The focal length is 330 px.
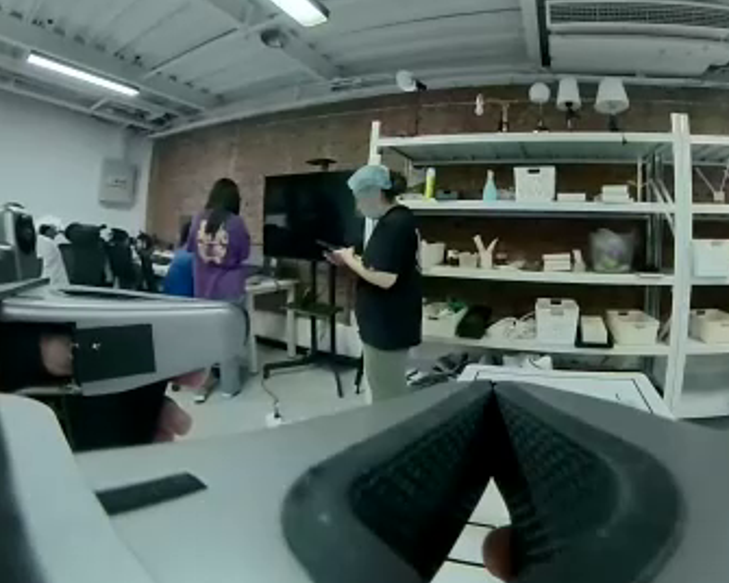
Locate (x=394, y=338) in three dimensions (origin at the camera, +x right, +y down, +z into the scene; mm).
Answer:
(130, 210, 1511)

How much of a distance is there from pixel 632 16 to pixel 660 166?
1.104 m

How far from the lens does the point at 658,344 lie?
1.411 m

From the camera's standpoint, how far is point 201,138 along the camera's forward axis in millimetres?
4507

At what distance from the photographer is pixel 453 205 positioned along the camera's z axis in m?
1.952

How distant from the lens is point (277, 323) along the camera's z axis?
3835 mm

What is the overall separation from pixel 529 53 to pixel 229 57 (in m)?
2.976

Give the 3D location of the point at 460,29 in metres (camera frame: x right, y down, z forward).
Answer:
(0.612, -2.075, 2.046)

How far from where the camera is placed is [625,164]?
69.88 inches

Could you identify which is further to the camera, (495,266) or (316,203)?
(316,203)

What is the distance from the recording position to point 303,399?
272.3 cm

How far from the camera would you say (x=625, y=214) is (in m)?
1.840

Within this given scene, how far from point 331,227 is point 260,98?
2.195m

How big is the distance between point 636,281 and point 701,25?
1703 mm

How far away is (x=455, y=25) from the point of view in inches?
78.44

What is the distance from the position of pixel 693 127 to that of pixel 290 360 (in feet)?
13.785

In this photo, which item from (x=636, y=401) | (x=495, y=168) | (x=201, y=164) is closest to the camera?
(x=636, y=401)

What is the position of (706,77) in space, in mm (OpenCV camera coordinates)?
(2401, -1550, 1195)

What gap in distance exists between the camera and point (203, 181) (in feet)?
14.836

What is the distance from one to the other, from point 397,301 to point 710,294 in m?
2.299

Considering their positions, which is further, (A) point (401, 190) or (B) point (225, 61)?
(B) point (225, 61)

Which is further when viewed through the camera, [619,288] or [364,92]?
[364,92]

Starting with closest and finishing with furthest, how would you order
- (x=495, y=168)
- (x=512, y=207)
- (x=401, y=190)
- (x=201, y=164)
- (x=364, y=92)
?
(x=401, y=190) < (x=512, y=207) < (x=495, y=168) < (x=364, y=92) < (x=201, y=164)
